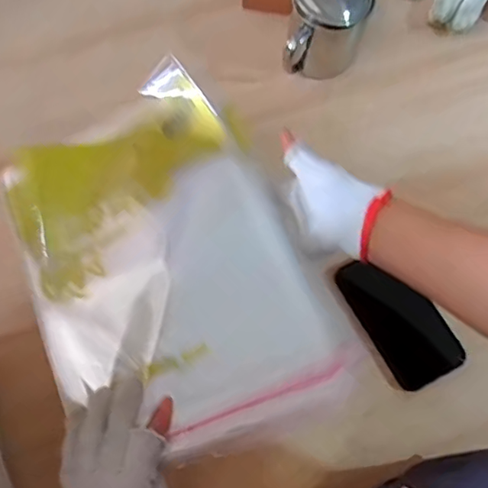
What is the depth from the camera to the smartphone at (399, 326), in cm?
56.4
